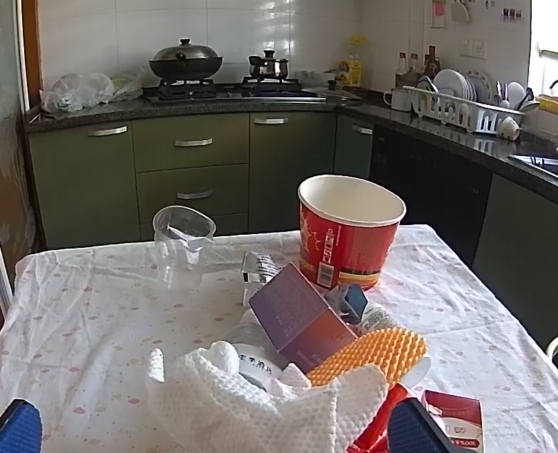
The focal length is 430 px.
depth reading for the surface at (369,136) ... 5.2ft
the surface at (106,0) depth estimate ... 5.7ft
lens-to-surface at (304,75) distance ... 7.0ft
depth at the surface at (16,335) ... 1.3ft
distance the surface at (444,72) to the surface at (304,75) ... 2.5ft
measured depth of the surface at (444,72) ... 5.4ft
